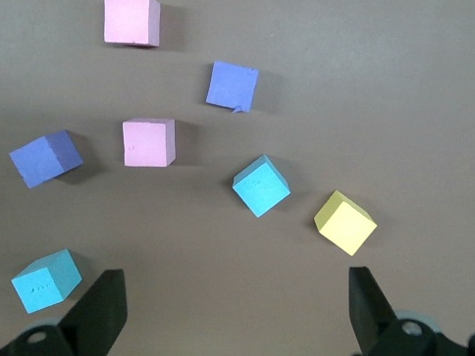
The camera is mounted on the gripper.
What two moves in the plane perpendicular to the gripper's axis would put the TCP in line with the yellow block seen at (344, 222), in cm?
13.2 to the right; 11.0 down

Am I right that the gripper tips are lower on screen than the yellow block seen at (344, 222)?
yes

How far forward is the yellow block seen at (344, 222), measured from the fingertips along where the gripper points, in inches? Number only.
14.7

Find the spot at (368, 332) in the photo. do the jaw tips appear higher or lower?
higher

